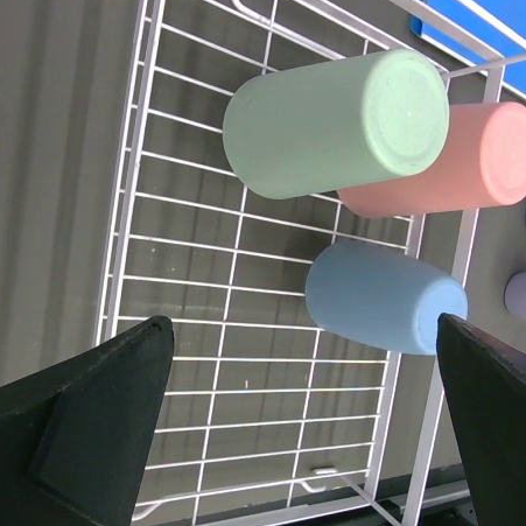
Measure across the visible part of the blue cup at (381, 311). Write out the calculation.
Real size ≈ 6.5 cm
Endpoints: (371, 344), (400, 255)
Size in the image = √((400 - 371)² + (344 - 255)²) = 94 px
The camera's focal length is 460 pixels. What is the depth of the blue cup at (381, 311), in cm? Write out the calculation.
Distance = focal length × real size / size in the image = 460 × 6.5 / 94 = 31.8 cm
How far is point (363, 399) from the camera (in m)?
0.472
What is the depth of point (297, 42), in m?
0.357
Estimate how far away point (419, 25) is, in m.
0.428
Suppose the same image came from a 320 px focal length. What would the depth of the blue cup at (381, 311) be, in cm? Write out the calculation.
Distance = focal length × real size / size in the image = 320 × 6.5 / 94 = 22.1 cm
